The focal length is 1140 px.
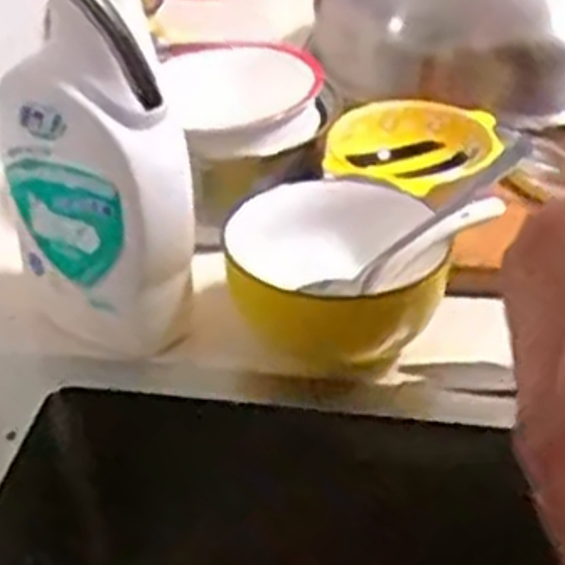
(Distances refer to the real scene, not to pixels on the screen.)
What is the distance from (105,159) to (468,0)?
40.3 centimetres

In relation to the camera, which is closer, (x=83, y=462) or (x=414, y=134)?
(x=83, y=462)

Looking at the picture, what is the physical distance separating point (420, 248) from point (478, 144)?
0.455 feet

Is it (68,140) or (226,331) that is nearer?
(68,140)

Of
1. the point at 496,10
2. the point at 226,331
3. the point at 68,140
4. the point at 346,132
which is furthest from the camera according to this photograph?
the point at 496,10

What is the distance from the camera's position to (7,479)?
1.778ft

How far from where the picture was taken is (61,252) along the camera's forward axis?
60.0 cm

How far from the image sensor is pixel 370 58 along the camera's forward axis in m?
0.853

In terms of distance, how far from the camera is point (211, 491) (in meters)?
0.570

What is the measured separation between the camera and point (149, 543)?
0.558 meters

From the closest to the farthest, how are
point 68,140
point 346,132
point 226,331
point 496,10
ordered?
point 68,140 → point 226,331 → point 346,132 → point 496,10

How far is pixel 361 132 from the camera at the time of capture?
2.363 ft

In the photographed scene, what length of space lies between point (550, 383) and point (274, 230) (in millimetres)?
378

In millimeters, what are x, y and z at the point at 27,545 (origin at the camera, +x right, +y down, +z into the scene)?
(-118, 122, 537)

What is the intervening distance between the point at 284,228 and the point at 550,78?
305 millimetres

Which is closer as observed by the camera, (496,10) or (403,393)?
(403,393)

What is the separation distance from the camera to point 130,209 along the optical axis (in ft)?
1.848

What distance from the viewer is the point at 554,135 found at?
80.0cm

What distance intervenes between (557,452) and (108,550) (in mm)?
356

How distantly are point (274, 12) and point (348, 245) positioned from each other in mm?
736

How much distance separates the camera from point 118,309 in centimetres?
59.6

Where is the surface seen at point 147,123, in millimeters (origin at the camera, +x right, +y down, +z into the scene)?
(-62, -73, 548)

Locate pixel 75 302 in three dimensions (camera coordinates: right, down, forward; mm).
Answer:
(-107, 11, 609)
